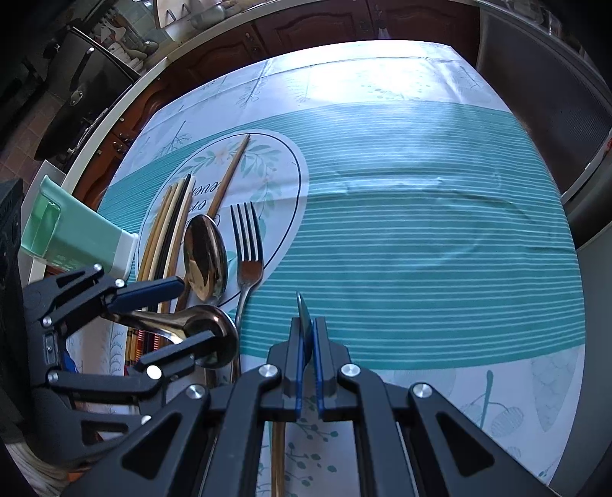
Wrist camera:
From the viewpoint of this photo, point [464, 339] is 9.5 cm away.
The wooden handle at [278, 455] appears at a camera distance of 9.8 cm.
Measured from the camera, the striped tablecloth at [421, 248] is 11.8 cm away.
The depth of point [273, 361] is 8.5 cm.
